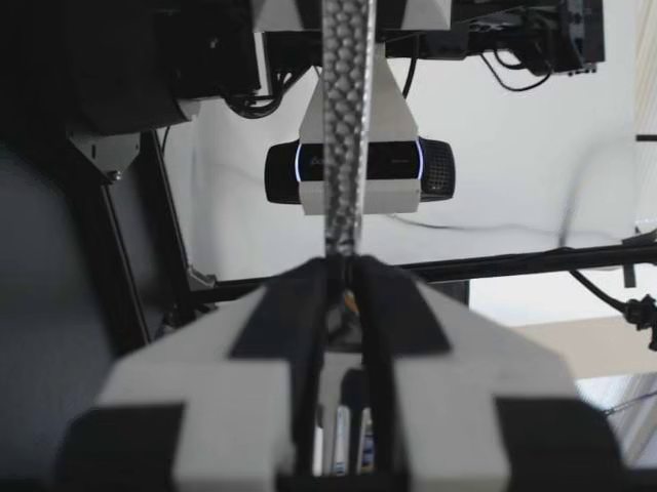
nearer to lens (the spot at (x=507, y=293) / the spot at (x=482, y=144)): the spot at (x=482, y=144)
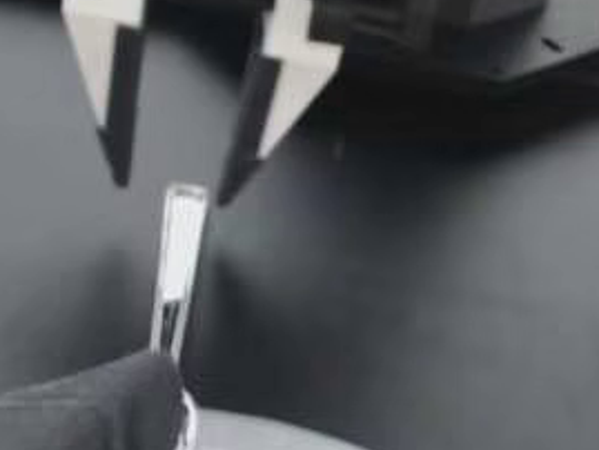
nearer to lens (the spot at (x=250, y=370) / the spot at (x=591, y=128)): the spot at (x=250, y=370)
